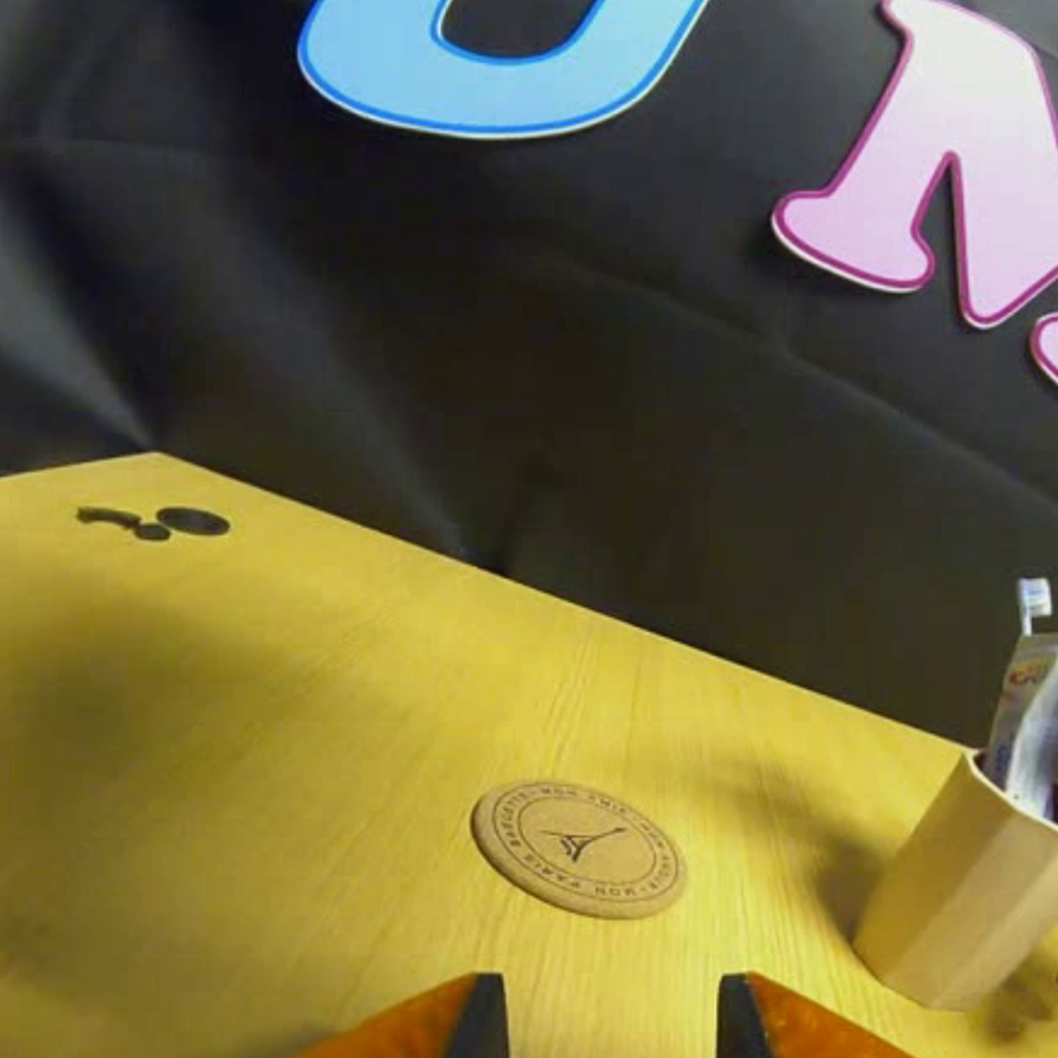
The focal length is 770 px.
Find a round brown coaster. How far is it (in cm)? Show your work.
Pixel: (572, 846)
Endpoints: (472, 814), (681, 883)
Apparent span = sqrt((681 - 472)**2 + (883 - 814)**2) = 220 px
Actual span ~ 9.2 cm
Depth = focal length * actual span / apparent span = 770 * 9.2 / 220 = 32.2 cm
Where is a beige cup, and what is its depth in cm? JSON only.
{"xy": [991, 870], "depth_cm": 25.8}
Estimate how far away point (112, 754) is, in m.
0.24
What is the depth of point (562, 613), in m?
0.62
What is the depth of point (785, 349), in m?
0.50
